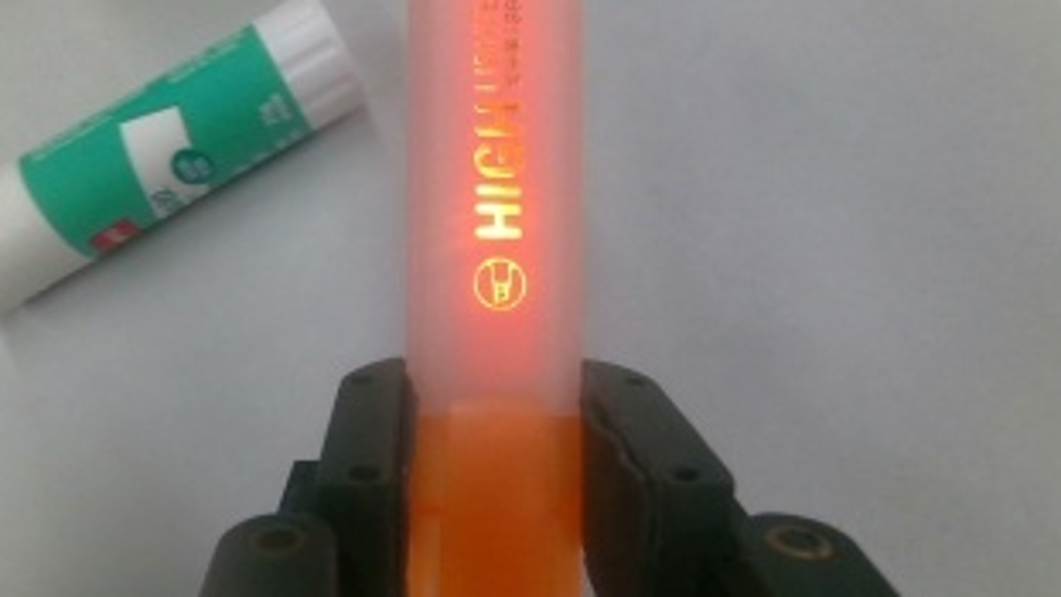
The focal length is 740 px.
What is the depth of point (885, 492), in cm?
13.8
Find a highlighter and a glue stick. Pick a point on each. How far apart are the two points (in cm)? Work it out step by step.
Highlighter: at (492, 175), depth ≈ 8.2 cm
Glue stick: at (223, 110), depth ≈ 14.9 cm
Gap in the image plane ≈ 5.7 cm
Depth gap = 14.9 − 8.2 = 6.7 cm
Distance = √(gap in the image plane² + depth gap²) = √(5.7² + 6.7²) = 8.8 cm
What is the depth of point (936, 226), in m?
0.145
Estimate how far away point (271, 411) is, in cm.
16.0
